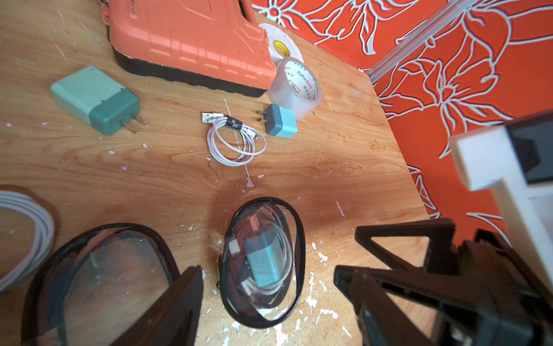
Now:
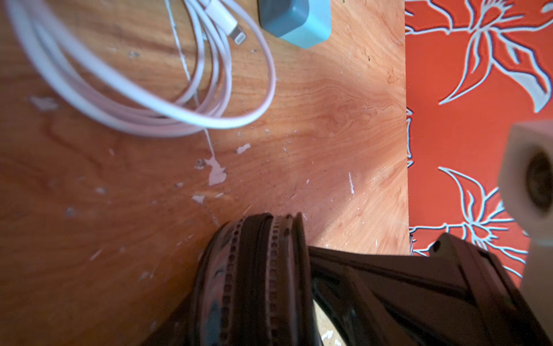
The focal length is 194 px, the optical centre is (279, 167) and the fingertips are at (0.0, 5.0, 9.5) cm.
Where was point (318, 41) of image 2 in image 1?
[293, 134]
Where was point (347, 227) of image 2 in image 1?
[341, 238]
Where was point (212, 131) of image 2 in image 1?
[248, 168]
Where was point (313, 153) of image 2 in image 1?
[301, 184]
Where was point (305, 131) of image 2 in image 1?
[294, 173]
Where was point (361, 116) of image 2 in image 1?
[343, 168]
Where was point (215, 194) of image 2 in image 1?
[249, 190]
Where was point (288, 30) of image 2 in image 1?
[276, 132]
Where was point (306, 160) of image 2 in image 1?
[297, 186]
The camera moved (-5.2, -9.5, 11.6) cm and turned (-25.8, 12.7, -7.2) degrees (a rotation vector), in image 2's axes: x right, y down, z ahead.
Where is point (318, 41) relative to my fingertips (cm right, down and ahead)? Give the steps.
In image 1: (293, 134)
Lens distortion: small
Corrected for the turn = (293, 134) rotated by (25.8, -12.7, 7.2) degrees = (259, 28)
Disparity in x = 259 - 318 = -59 px
Pixels from centre = 259 - 279 = -20 px
Depth = (focal length · move right - pixels from centre · move ahead) / disparity = (194 · (-5.2) - (-20) · 11.6) / (-59) = (-1008.8 - (-232)) / (-59) = -776.8 / (-59) = 13.2 cm
Right of the camera ≈ 2.7 cm
Down from the camera ≈ -8.0 cm
From the fingertips = (right, down, depth) - fingertips = (2.7, -8.0, 13.2) - (0.0, 5.0, 9.5) = (2.7, -13.0, 3.7) cm
Would the fingertips close on that exact spot? no
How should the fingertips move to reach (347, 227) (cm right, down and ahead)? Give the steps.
In image 1: (341, 238)
Lens distortion: small
Corrected for the turn = (341, 238) rotated by (25.8, -12.7, 7.2) degrees = (290, 150)
Disparity in y = 150 - 227 = -77 px
Pixels from centre = 150 - 167 = -17 px
Depth = (focal length · move down - pixels from centre · move ahead) / disparity = (194 · (-9.5) - (-17) · 11.6) / (-77) = (-1843 - (-197.2)) / (-77) = -1645.8 / (-77) = 21.4 cm
Right of the camera ≈ 7.5 cm
Down from the camera ≈ 6.1 cm
From the fingertips = (right, down, depth) - fingertips = (7.5, 6.1, 21.4) - (0.0, 5.0, 9.5) = (7.5, 1.1, 11.9) cm
Would the fingertips close on that exact spot? no
